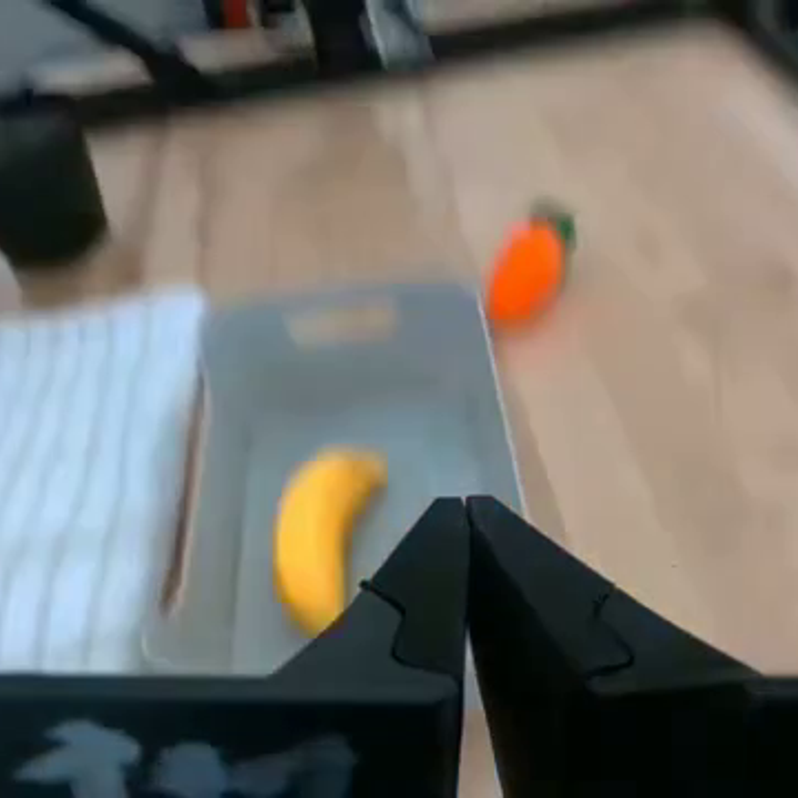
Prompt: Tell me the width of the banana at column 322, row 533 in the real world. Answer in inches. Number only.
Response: 1.4

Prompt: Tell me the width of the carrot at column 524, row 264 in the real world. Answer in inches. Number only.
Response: 1.7

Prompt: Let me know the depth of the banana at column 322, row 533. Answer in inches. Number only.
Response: 12.2

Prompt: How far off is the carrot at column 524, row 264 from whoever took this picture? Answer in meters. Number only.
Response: 0.421

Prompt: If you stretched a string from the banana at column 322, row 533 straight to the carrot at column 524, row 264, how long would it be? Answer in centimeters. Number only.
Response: 20.7

